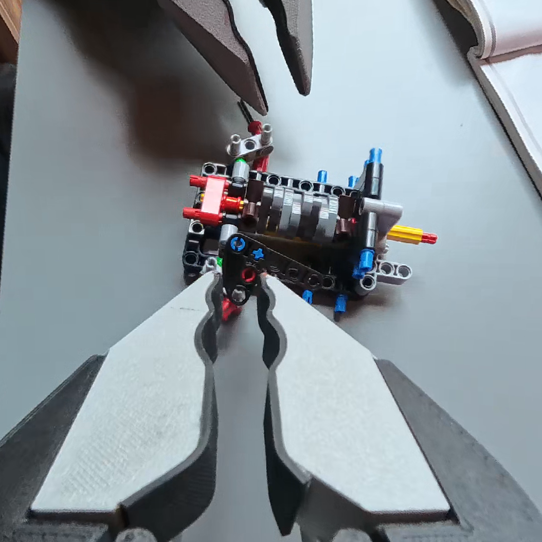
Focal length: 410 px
Between the point at (165, 41) and the point at (204, 470), the one closer to the camera is the point at (204, 470).
The distance from the camera to the point at (56, 186) comes out to 21.1 cm.
The camera is separated from the point at (541, 330) by 20.4 cm.
From the lens, the point at (67, 193) is about 21.0 cm away.
The camera is separated from the point at (335, 250) by 18.9 cm.
The estimated depth of the point at (315, 254) from the camera is 19.2 cm.
